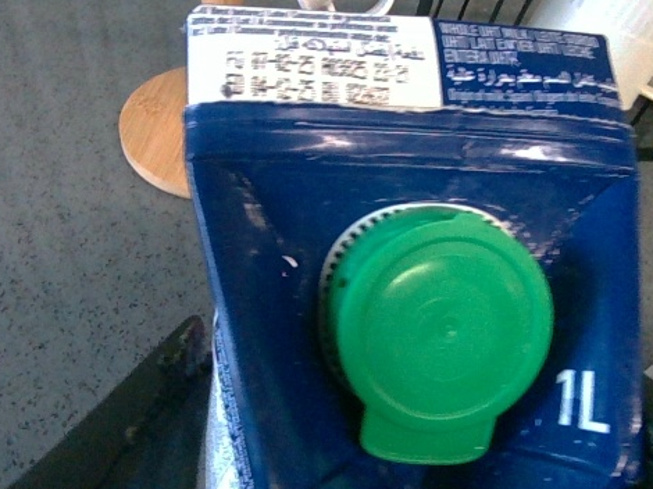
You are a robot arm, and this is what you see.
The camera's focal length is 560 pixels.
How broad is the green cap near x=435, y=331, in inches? Roughly 1.1in.
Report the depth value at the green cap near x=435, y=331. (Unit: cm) Roughly 6.5cm.
